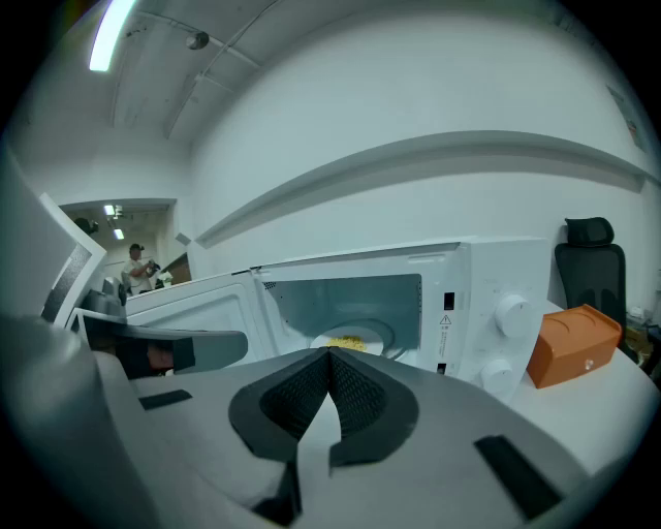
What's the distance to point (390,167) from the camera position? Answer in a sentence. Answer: Its depth is about 0.751 m.
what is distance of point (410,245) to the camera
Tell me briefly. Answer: Somewhere near 0.165 m.
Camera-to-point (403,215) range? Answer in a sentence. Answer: I'd estimate 0.779 m.
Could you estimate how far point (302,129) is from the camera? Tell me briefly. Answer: Approximately 0.789 m.
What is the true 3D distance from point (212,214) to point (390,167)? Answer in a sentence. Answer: I get 1.792 m.
